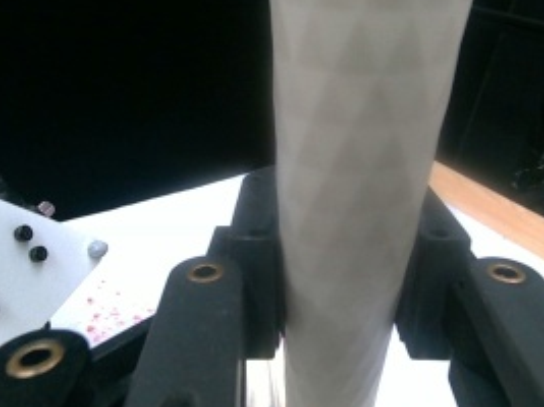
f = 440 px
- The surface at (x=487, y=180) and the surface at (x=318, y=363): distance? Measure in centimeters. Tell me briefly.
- Straight line: 146.6 cm.
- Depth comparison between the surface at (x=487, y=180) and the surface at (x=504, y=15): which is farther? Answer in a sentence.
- The surface at (x=487, y=180) is further away.
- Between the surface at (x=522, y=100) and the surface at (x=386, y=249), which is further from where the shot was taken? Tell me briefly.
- Looks like the surface at (x=522, y=100).
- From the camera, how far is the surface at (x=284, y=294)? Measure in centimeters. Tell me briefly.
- Close to 8.3 cm.
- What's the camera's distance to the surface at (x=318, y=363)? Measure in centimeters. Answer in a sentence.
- It's roughly 8.5 cm from the lens.
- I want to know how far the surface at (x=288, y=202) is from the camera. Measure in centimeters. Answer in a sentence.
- I'd say 6.9 cm.
